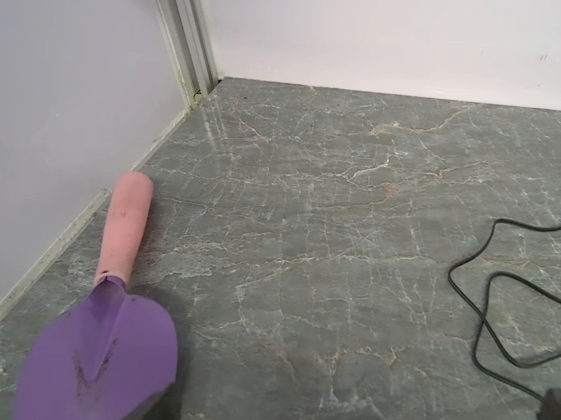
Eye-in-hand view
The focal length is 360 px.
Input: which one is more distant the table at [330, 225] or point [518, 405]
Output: table at [330, 225]
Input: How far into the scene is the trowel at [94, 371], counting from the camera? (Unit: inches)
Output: 7.7
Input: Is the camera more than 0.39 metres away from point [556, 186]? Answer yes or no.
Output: No.
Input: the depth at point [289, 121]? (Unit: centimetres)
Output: 38.1
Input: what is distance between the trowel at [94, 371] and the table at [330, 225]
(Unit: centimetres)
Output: 16.0
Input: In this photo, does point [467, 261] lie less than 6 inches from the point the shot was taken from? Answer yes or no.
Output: No.
